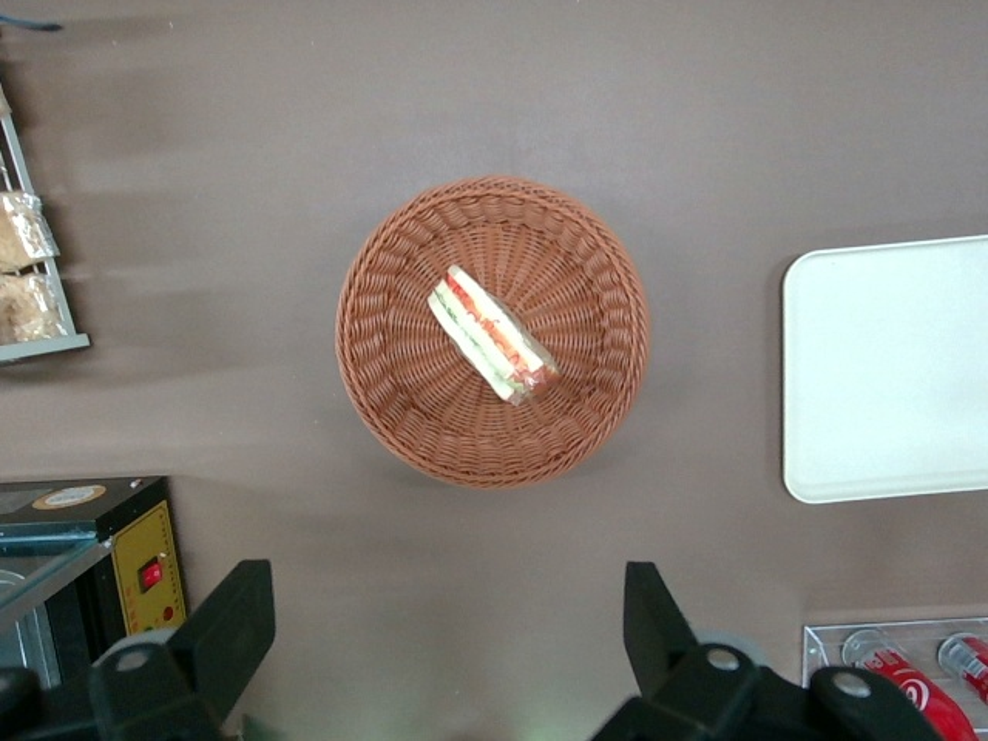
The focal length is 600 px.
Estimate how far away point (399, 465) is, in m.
0.644
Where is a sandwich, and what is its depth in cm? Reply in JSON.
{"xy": [491, 337], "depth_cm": 51.3}
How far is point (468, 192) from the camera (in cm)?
53.5
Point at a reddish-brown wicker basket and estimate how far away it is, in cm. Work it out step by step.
Location: (388, 400)
Opposite edges: (335, 332), (647, 332)
Size in the image = 647 - 335 = 312 px
Physical size: about 29.2 cm
Distance from the camera = focal length * physical size / size in the image = 600 * 29.2 / 312 = 56.2 cm
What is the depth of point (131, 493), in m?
0.590
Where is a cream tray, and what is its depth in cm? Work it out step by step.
Location: (888, 372)
Opposite edges: (884, 246), (884, 497)
Size in the image = 497 - 246 = 251 px
Physical size: about 26.6 cm
Distance from the camera = focal length * physical size / size in the image = 600 * 26.6 / 251 = 63.6 cm
